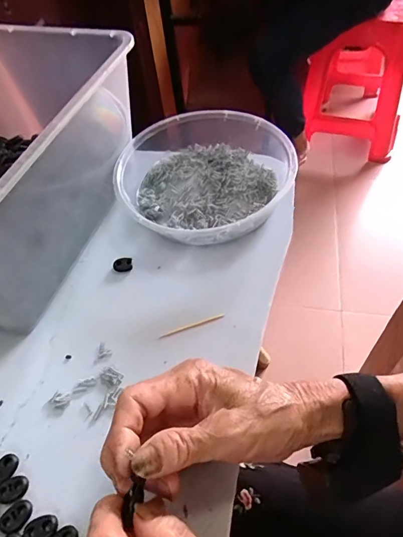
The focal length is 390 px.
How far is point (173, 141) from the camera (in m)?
0.400
